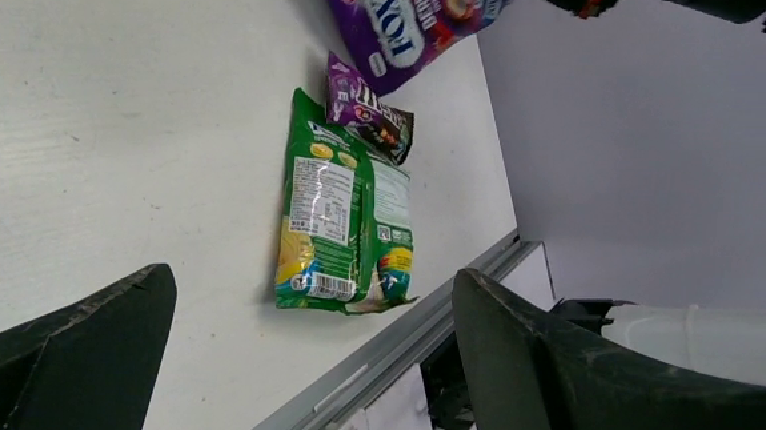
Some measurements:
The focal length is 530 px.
**What distance along the pointing axis separates the jaws from the small purple-brown candy packet?
(a) 27 cm
(b) 222 cm
(c) 54 cm
(d) 110 cm**
a

**Sideways move to line up with the small purple-brown candy packet, please.
(a) left: 5 cm
(b) right: 5 cm**
b

